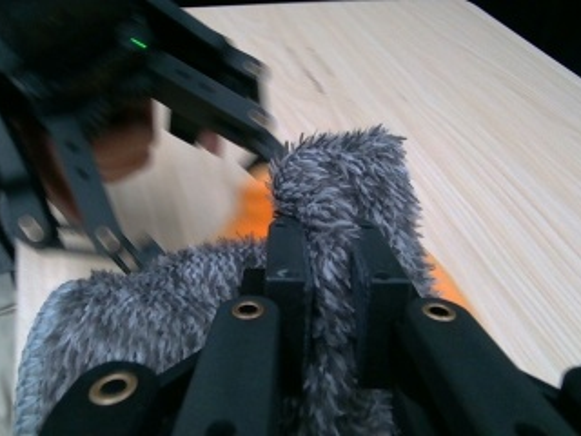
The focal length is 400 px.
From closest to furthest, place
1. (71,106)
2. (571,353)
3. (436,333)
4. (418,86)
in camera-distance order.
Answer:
(436,333) → (71,106) → (571,353) → (418,86)

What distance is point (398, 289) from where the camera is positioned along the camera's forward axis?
0.072 meters

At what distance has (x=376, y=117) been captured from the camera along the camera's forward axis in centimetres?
37.0

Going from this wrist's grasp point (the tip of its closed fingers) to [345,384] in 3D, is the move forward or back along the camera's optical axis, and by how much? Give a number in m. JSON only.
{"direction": "back", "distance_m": 0.032}

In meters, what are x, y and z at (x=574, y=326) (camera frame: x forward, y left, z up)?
(0.252, -0.179, -0.068)

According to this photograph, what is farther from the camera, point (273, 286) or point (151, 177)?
point (151, 177)

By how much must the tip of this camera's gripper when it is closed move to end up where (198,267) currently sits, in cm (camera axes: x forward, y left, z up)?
(-1.3, 2.9, -0.6)

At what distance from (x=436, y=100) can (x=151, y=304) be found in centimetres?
38.6

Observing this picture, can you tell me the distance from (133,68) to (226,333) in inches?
4.62

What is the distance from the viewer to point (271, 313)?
0.223 ft

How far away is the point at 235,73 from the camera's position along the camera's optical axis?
0.160m

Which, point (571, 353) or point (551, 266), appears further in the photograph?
point (551, 266)

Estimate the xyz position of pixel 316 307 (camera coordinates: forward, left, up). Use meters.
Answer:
(0.085, -0.006, -0.019)

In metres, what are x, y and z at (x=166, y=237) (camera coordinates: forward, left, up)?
(0.253, 0.080, -0.012)

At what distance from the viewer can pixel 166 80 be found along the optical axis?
0.144 meters

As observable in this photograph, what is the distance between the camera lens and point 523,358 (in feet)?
0.765

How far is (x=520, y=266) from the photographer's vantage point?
278mm

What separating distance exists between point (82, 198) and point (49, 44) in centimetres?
5.3

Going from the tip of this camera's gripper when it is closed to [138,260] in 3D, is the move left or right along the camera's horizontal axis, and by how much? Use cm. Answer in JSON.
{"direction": "left", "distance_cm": 5.5}

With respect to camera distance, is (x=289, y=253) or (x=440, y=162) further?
(x=440, y=162)

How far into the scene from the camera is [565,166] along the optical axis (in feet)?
1.184

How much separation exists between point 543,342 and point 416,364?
230 mm

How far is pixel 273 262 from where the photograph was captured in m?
0.080

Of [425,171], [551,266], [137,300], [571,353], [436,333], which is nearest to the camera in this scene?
[436,333]

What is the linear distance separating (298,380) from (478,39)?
566 mm

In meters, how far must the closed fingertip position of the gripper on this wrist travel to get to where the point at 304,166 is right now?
0.021

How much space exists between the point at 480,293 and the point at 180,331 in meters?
0.227
